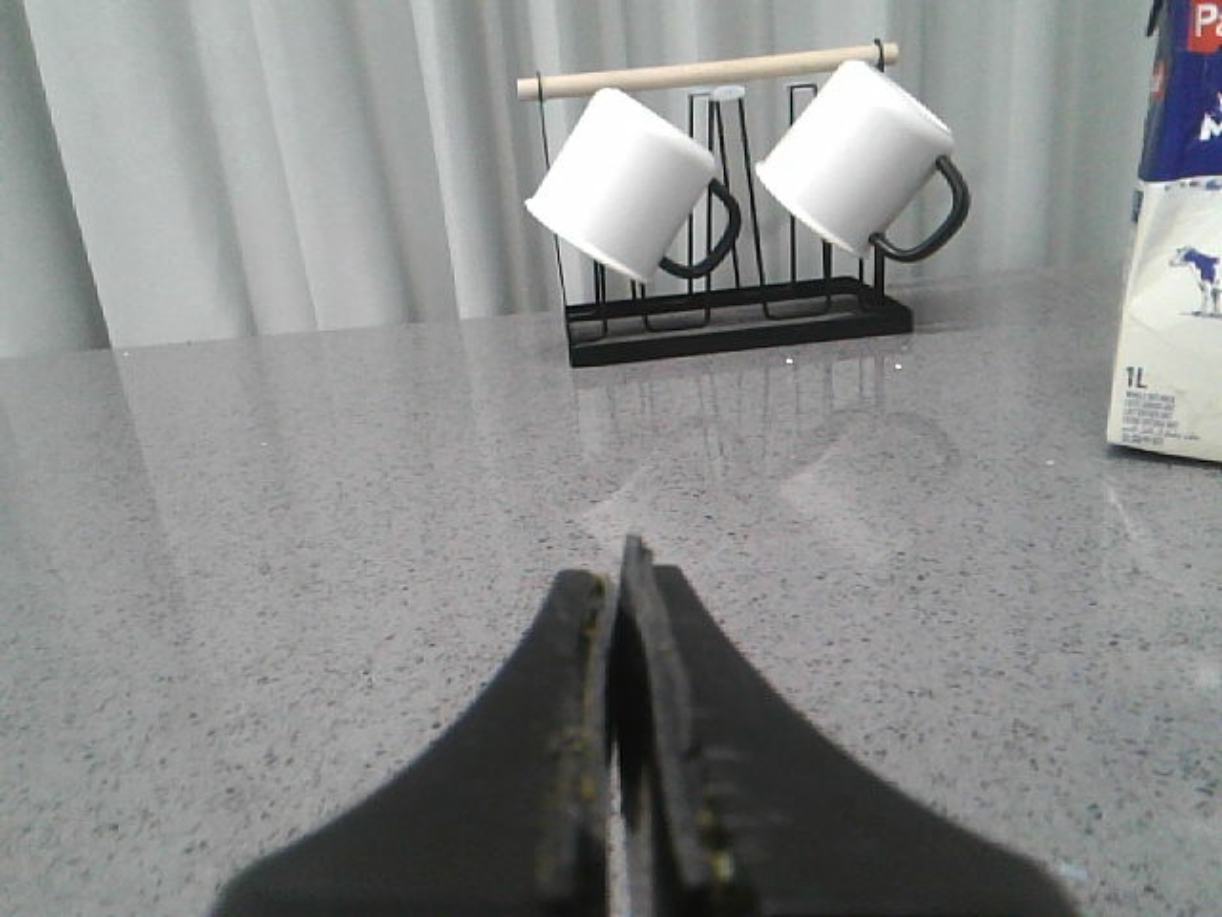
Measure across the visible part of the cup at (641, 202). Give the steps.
Physical size ≈ 8.5 cm
Edge pixels: (603, 262), (685, 136)
Size in pixels = √((685 - 603)² + (262 - 136)²) = 150 px
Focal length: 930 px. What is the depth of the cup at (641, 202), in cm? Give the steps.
Distance = focal length × physical size / size in pixels = 930 × 8.5 / 150 = 52.7 cm
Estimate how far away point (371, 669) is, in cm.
30.2
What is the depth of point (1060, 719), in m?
0.25
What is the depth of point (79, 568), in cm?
39.6
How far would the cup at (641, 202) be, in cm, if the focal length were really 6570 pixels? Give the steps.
Distance = focal length × physical size / size in pixels = 6570 × 8.5 / 150 = 372.3 cm
